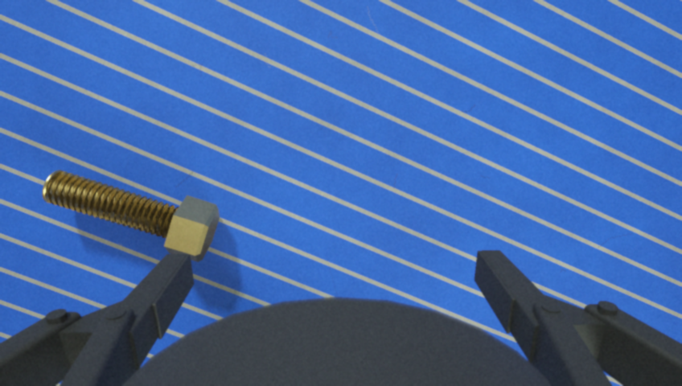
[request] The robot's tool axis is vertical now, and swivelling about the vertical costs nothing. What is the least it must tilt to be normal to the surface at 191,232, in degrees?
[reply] 0
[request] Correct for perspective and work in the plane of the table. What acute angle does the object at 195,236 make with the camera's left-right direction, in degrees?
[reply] 19
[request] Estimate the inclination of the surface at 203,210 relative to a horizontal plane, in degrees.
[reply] 60
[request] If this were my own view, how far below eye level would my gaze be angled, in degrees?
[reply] 81
